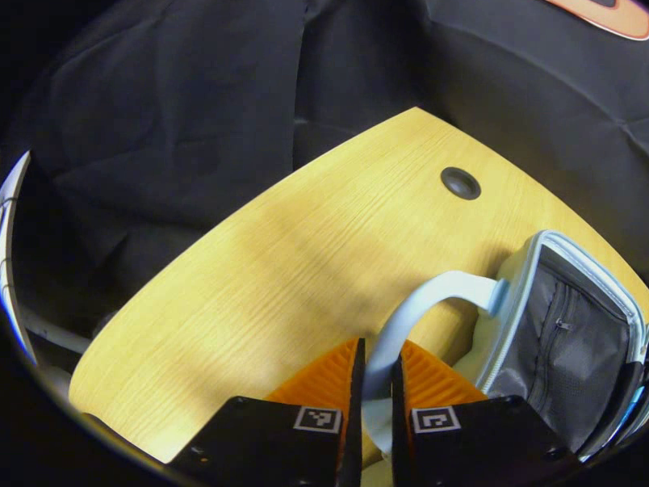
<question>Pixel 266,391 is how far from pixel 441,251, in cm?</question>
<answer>18.7 cm</answer>
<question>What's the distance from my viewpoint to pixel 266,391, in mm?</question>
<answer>140 mm</answer>
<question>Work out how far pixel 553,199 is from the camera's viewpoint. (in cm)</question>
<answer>26.7 cm</answer>
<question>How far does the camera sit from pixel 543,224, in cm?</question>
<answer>23.8 cm</answer>
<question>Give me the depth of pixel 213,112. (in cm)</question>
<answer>35.8 cm</answer>
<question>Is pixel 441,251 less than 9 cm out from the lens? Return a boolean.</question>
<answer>false</answer>
